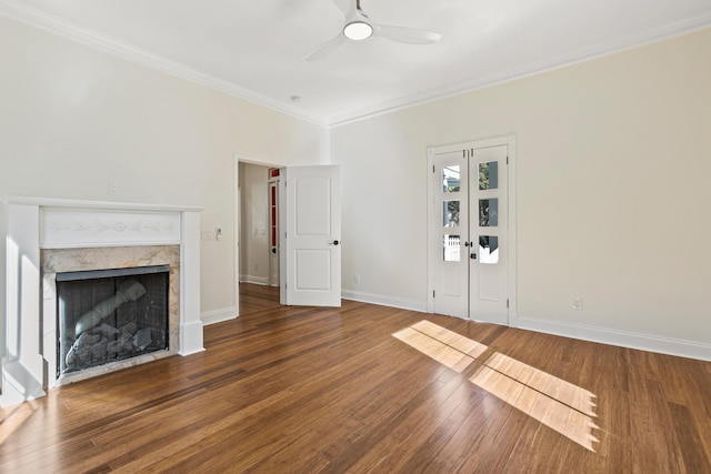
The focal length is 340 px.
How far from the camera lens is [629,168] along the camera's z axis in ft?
11.3

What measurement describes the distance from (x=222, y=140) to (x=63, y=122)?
1.61 meters

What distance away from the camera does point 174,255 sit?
10.8ft

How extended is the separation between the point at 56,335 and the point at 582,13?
5106 millimetres

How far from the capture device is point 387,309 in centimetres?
507

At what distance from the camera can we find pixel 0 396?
7.74 ft

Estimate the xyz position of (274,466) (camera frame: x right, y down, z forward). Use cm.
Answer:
(-41, 116, 174)

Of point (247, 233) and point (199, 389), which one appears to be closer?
point (199, 389)

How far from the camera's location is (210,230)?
436 cm

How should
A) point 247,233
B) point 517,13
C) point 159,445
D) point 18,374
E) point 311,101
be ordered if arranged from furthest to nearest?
point 247,233
point 311,101
point 517,13
point 18,374
point 159,445

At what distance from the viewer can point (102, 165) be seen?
3.45 meters

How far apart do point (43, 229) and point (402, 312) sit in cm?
395

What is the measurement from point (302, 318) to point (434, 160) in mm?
2806

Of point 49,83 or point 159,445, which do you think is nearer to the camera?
point 159,445

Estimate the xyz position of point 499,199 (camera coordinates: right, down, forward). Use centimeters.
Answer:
(177, -46, 423)

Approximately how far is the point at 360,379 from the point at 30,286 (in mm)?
2498

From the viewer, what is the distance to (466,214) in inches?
176

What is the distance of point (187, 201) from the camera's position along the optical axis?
412 centimetres

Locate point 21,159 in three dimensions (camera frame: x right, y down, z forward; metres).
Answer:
(-2.89, -0.67, 2.98)

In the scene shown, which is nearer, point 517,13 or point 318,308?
point 517,13

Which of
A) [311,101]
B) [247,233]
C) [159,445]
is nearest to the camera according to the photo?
[159,445]

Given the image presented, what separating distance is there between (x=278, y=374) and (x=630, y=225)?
3.67m

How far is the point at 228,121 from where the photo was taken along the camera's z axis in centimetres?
452
